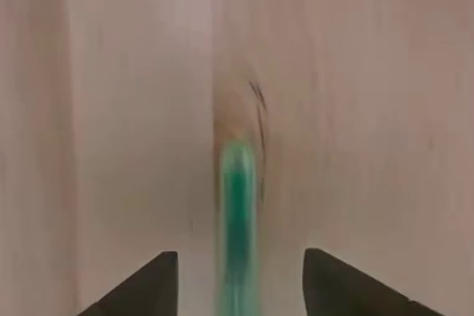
would 4 cm of forward travel leave the gripper short of the green marker @ (238, 214)
Nope
What lateral and vertical jog brings the TCP onto the line toward the green marker @ (238, 214)? Measure in centimetres.
0.1 cm to the left, 0.8 cm up
